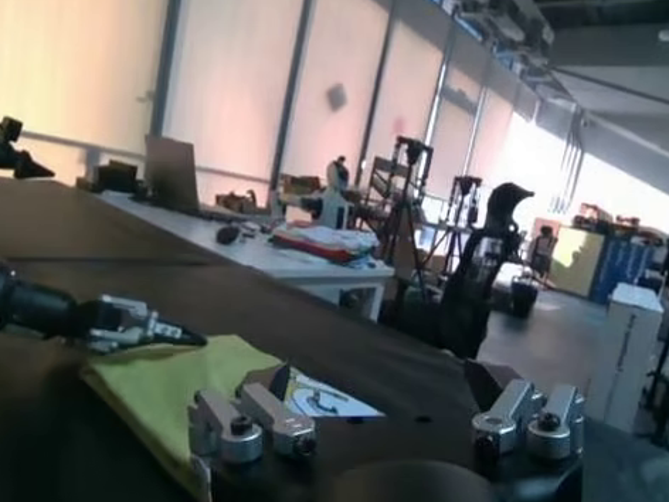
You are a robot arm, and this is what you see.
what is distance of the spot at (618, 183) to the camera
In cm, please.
582.5 cm
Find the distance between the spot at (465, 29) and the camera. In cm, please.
588.2 cm
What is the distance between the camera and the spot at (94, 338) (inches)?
16.4 in
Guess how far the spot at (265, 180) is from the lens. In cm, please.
461.9 cm
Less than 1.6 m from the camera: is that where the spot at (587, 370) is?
no
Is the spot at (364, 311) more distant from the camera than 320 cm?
no
